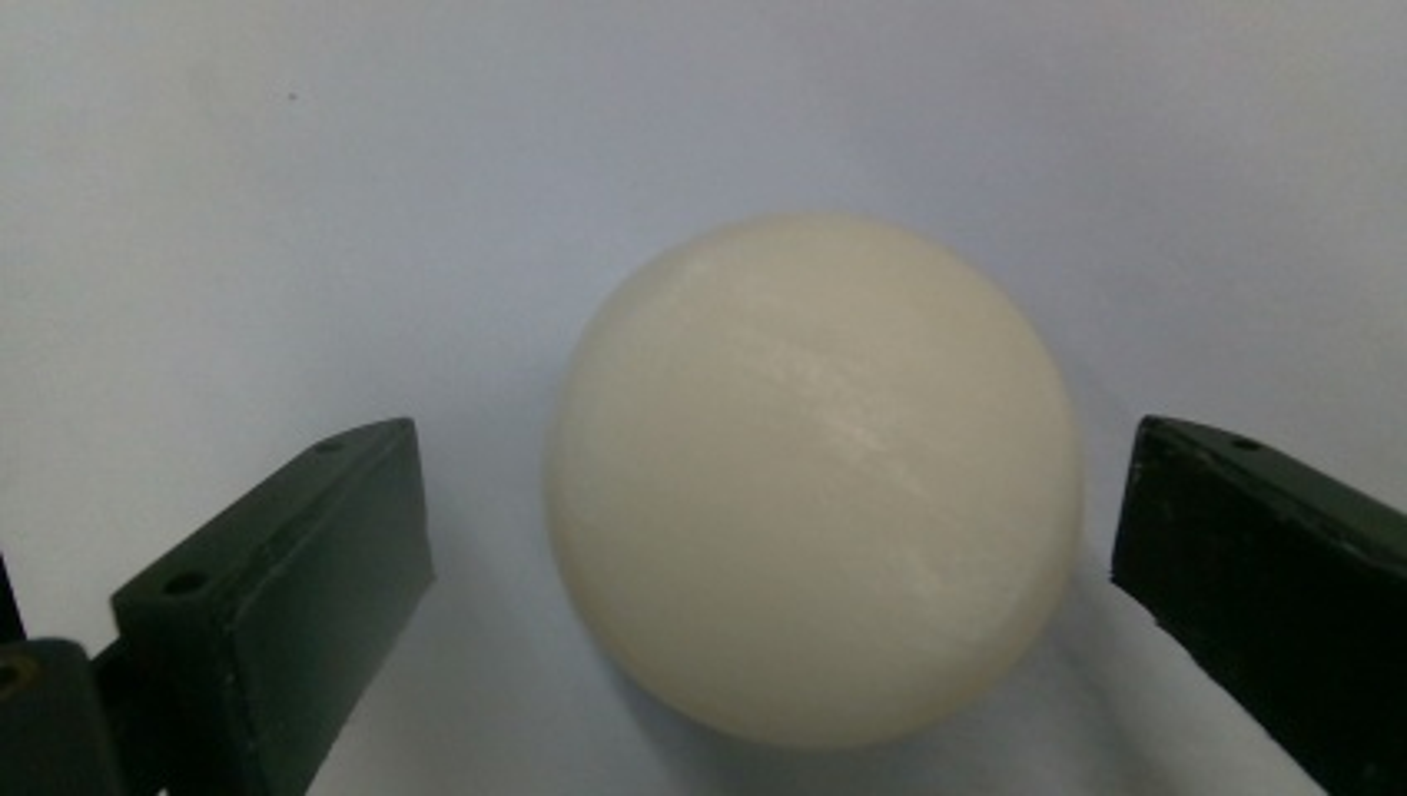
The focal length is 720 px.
1. width of the smooth cream-white ball at 814,449?
Approximately 6.4 cm.
2. Camera-to-smooth cream-white ball at 814,449 range?
Approximately 8.4 cm.
